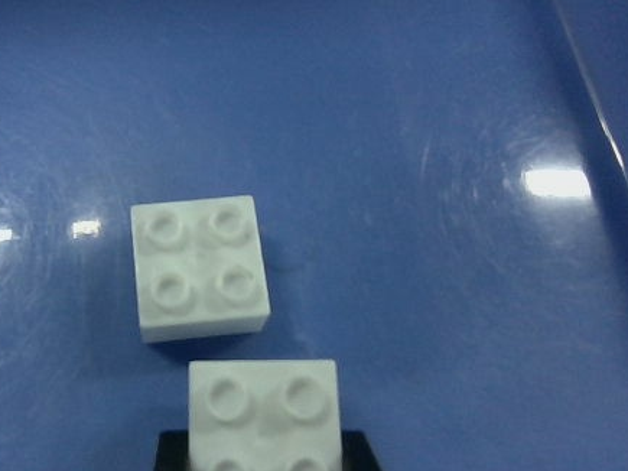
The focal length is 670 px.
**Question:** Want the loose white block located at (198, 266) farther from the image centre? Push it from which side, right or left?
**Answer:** Right

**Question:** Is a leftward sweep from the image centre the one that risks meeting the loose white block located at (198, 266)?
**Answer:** Yes

